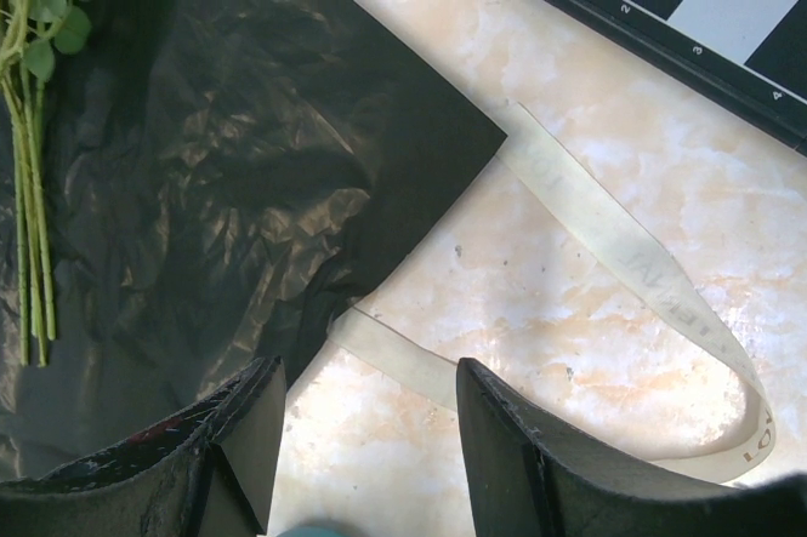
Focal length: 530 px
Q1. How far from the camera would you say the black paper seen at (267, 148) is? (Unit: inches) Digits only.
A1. 12.4

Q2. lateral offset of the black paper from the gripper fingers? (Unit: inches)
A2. left by 2.5

